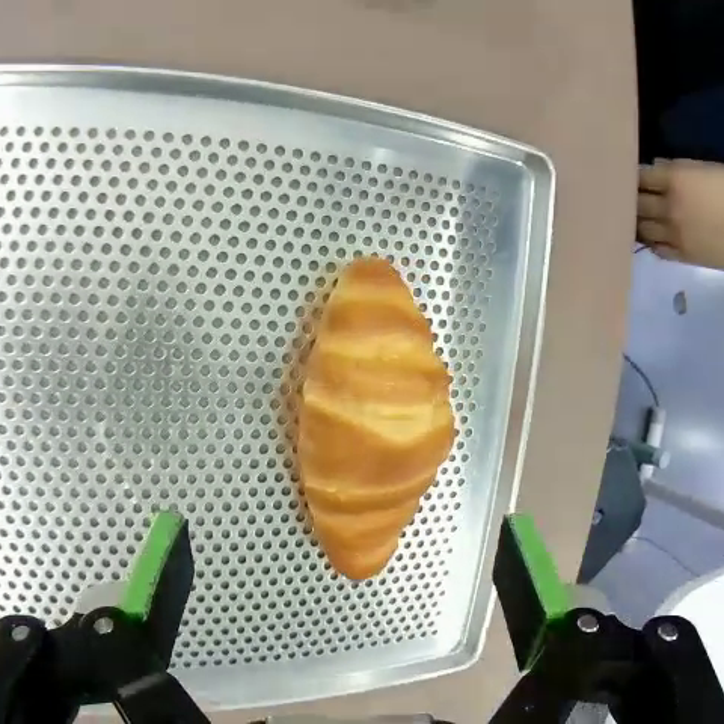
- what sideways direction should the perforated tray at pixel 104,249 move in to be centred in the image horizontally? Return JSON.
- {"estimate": "right"}
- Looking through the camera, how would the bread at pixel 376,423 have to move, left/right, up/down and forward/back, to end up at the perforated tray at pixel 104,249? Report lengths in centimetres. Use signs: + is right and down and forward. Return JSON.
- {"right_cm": -11.1, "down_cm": -7.0, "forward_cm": 0.0}
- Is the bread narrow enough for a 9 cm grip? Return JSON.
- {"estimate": true}
